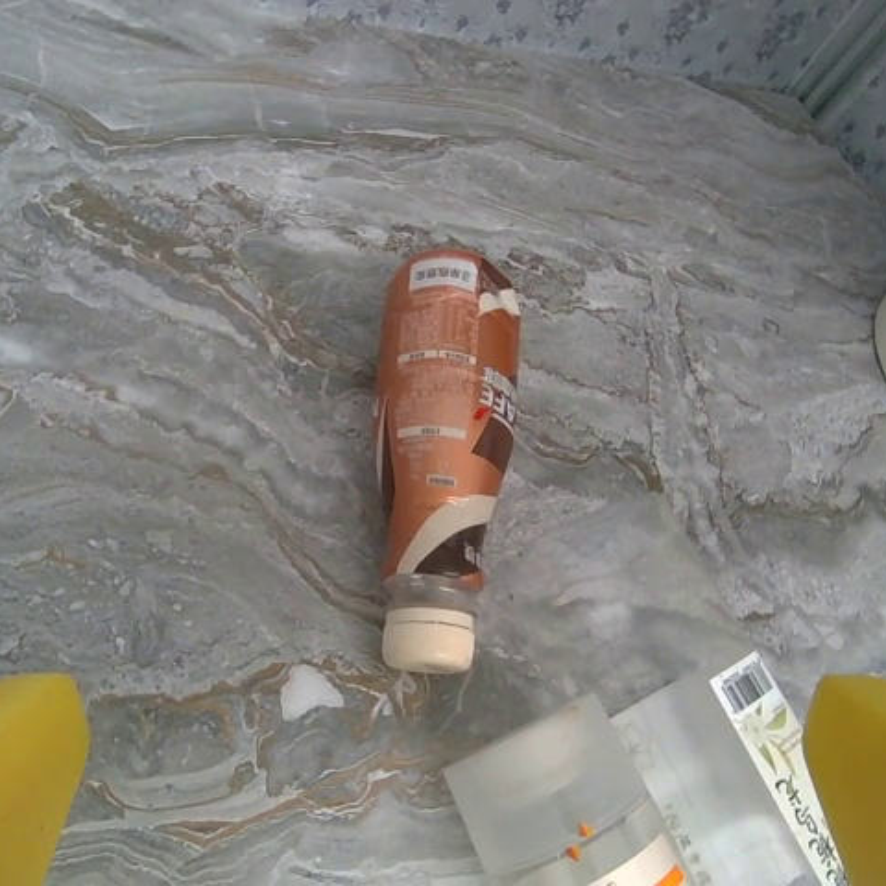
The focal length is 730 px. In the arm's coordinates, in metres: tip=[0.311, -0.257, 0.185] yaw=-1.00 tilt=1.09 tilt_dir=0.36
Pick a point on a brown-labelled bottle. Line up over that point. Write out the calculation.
Brown-labelled bottle: at (442, 443)
Going straight down, the gripper lands at: (248, 847)
Error right in the image ≈ 0.044 m
Error up in the image ≈ 0.128 m
Image right, in the arm's axes = (cos(yaw), sin(yaw)) = (cos(-1.00), sin(-1.00)) = (0.540, -0.841)
Image up, in the arm's axes = (-sin(yaw), cos(yaw)) = (0.841, 0.540)
Move = error right * image right + error up * image up = 0.044 * (0.540, -0.841) + 0.128 * (0.841, 0.540) = (0.131, 0.032) m
Goal = tip + move = (0.311, -0.257) + (0.131, 0.032) = (0.442, -0.225) m
Length of the move = sqrt(0.131^2 + 0.032^2) = 0.135 m
Lined up to begin with (within 0.02 m)? 0.135 >= 0.02, so no
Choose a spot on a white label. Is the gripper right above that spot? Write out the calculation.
White label: at (752, 735)
Going straight down, the gripper lands at: (248, 847)
Error right in the image ≈ 0.156 m
Error up in the image ≈ 0.034 m
Image right, in the arm's axes = (cos(yaw), sin(yaw)) = (cos(-1.00), sin(-1.00)) = (0.540, -0.841)
Image up, in the arm's axes = (-sin(yaw), cos(yaw)) = (0.841, 0.540)
Move = error right * image right + error up * image up = 0.156 * (0.540, -0.841) + 0.034 * (0.841, 0.540) = (0.113, -0.113) m
Goal = tip + move = (0.311, -0.257) + (0.113, -0.113) = (0.424, -0.370) m
Length of the move = sqrt(0.113^2 + (-0.113)^2) = 0.160 m
Lined up (within 0.02 m)? 0.160 >= 0.02, so no
